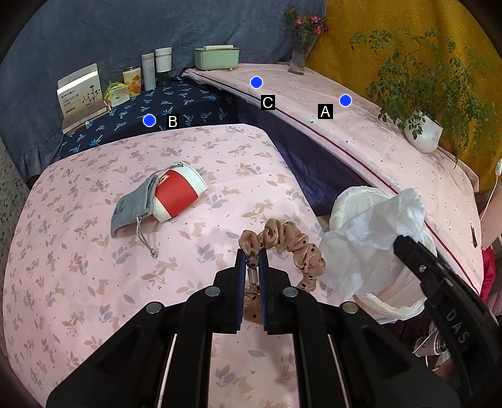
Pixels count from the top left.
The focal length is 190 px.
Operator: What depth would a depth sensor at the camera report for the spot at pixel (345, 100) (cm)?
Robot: Around 66.5 cm.
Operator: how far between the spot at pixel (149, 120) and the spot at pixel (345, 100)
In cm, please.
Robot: Estimated: 76.7 cm.
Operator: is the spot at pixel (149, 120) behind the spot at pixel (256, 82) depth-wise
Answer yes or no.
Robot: no
